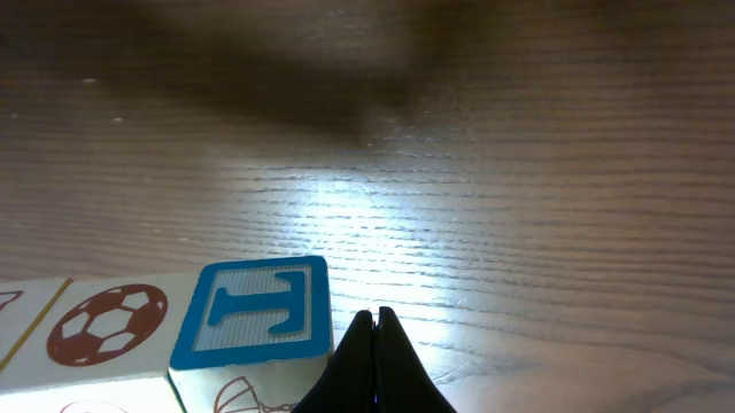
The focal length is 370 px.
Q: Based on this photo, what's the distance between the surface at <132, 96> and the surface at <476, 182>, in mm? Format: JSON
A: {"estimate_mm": 142}
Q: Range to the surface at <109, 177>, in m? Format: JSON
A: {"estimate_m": 0.167}
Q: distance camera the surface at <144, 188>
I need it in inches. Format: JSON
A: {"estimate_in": 6.5}
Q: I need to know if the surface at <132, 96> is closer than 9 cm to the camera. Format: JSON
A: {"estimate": false}
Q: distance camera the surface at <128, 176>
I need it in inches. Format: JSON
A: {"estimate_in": 6.5}
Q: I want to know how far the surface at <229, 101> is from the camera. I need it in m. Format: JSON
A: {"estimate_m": 0.146}
